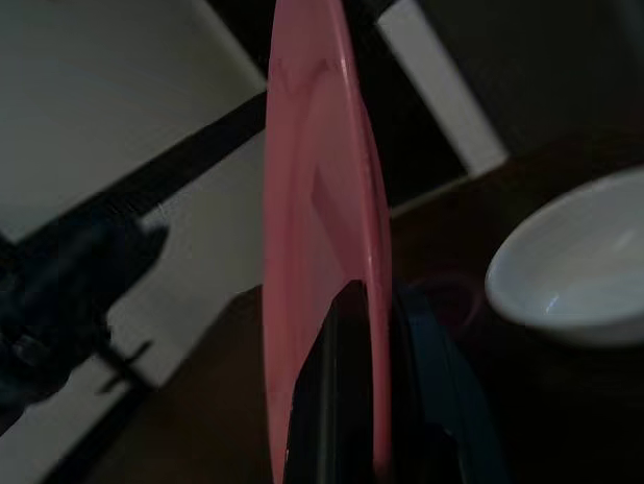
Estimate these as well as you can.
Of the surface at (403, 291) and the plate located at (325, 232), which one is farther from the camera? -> plate located at (325, 232)
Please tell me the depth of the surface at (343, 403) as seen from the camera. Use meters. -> 0.065
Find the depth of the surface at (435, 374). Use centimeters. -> 6.8
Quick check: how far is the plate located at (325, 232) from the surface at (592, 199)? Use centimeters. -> 24.3
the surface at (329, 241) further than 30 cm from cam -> no
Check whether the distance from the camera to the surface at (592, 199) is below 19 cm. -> no
